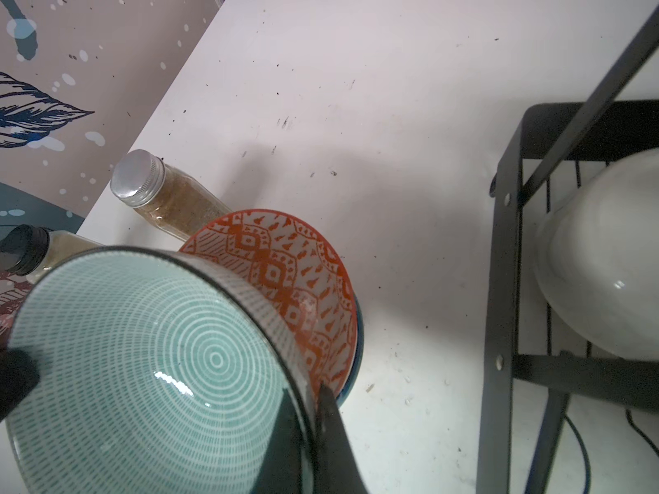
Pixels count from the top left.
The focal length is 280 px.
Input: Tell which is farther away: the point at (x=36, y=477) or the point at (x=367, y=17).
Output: The point at (x=367, y=17).
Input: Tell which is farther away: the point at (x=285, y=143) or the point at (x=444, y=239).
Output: The point at (x=285, y=143).
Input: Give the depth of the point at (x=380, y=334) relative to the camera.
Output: 9.3 in.
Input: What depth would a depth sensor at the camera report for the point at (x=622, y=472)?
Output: 7.1 in.
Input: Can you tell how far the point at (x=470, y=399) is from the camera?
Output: 8.2 in.
